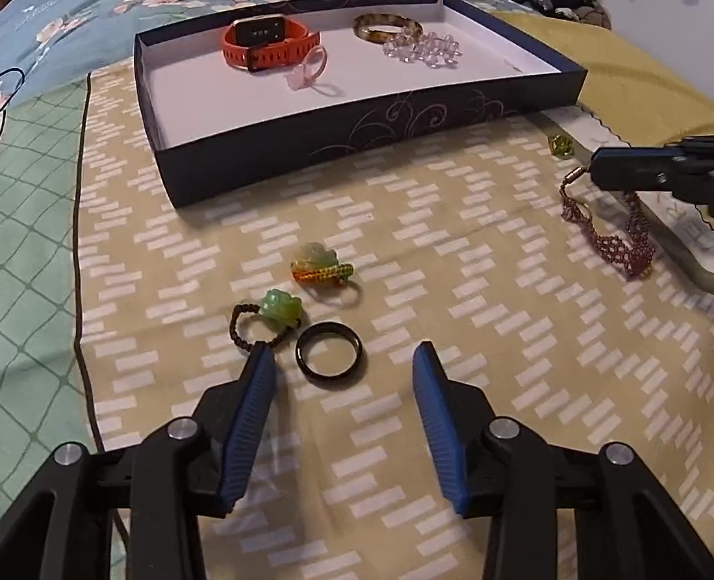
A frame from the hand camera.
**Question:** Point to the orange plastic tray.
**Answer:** I can't find the orange plastic tray in this picture.

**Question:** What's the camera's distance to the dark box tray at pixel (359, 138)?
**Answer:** Its depth is about 19 centimeters.

